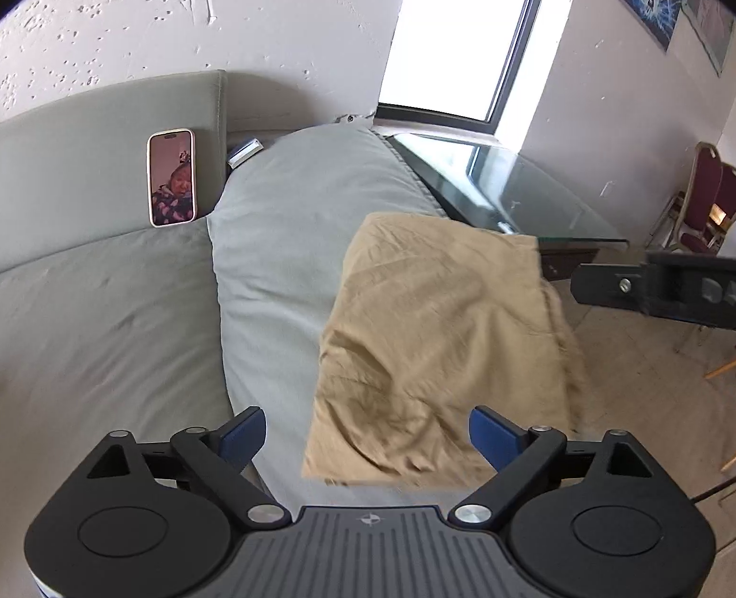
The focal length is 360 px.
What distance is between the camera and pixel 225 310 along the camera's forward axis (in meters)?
0.41

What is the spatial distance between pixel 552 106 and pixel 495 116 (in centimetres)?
20.4

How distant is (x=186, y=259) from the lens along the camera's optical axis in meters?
0.46

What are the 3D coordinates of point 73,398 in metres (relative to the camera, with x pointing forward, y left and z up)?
(0.271, 0.320, -0.098)

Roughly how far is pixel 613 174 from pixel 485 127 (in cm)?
79.4

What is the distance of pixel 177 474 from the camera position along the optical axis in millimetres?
76

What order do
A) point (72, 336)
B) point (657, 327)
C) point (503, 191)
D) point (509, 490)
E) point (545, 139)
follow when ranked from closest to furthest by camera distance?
1. point (509, 490)
2. point (72, 336)
3. point (503, 191)
4. point (545, 139)
5. point (657, 327)

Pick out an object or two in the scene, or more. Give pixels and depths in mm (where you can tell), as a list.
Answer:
- tan garment (438,334)
- sofa cushion (272,239): 431 mm

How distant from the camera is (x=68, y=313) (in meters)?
0.34

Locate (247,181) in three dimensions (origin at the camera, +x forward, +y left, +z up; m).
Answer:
(0.529, 0.194, 0.193)

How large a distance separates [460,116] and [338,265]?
2.758 ft

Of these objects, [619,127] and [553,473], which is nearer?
[553,473]

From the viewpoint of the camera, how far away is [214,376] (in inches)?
13.45

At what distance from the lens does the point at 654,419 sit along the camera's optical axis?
2.946ft

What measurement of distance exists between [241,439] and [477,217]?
58.9 cm

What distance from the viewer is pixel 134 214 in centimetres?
49.2

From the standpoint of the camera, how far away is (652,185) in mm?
1490

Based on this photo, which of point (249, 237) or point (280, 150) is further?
point (280, 150)
